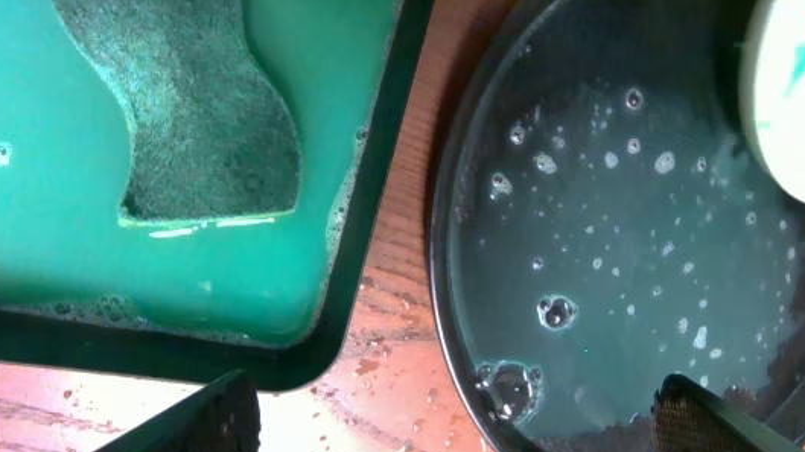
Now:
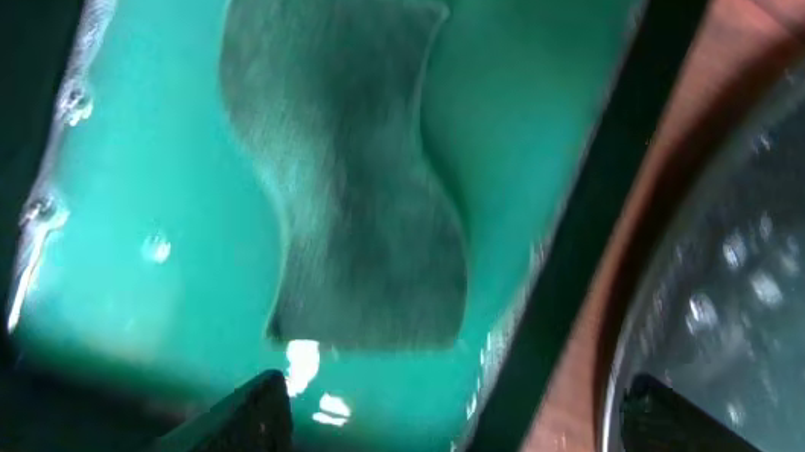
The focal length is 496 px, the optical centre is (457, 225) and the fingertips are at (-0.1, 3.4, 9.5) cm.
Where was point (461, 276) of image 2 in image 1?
[293, 151]
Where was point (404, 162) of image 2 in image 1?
[232, 57]
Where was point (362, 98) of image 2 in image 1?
[188, 0]
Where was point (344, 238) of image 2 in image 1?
[185, 121]
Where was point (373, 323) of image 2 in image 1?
[219, 190]
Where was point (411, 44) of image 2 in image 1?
out of view
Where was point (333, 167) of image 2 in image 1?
[168, 59]
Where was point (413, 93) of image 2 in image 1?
[233, 0]
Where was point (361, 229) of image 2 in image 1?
[200, 113]
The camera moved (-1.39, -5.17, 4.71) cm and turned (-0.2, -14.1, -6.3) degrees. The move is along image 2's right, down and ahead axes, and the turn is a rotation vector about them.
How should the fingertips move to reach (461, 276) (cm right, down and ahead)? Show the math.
Same point in image 1: (293, 151)
Lens distortion: small
Without the rotation = (293, 151) rotated by (0.2, 14.1, 6.3) degrees = (429, 142)
Disparity in y = 142 - 276 = -134 px
Pixels from centre = 142 - 225 = -83 px
Depth = (focal length * move down - pixels from centre * move ahead) / disparity = (496 * (-5.17) - (-83) * 4.71) / (-134) = (-2564.32 - (-390.93)) / (-134) = -2173.39 / (-134) = 16.2 cm
Right of the camera = (x - centre x) * depth / focal length = (461 - 457) * 16.2 / 496 = 0.1 cm
Down from the camera = (y - centre y) * depth / focal length = (276 - 225) * 16.2 / 496 = 1.7 cm
From the fingertips = (right, down, depth) - fingertips = (0.1, 1.7, 16.2) - (-0.1, 3.4, 9.5) = (0.2, -1.7, 6.7) cm
Between the fingers? no
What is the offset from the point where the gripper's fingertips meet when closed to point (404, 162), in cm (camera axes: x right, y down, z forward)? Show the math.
Same point in image 1: (232, 57)
Lens distortion: small
Without the rotation = (232, 57) rotated by (0.2, 14.1, 6.3) degrees = (384, 51)
Disparity in y = 51 - 162 = -111 px
Pixels from centre = 51 - 225 = -174 px
Depth = (focal length * move down - pixels from centre * move ahead) / disparity = (496 * (-5.17) - (-174) * 4.71) / (-111) = (-2564.32 - (-819.54)) / (-111) = -1744.78 / (-111) = 15.7 cm
Right of the camera = (x - centre x) * depth / focal length = (404 - 457) * 15.7 / 496 = -1.7 cm
Down from the camera = (y - centre y) * depth / focal length = (162 - 225) * 15.7 / 496 = -2.0 cm
From the fingertips = (right, down, depth) - fingertips = (-1.7, -2.0, 15.7) - (-0.1, 3.4, 9.5) = (-1.6, -5.4, 6.2) cm
Between the fingers? no
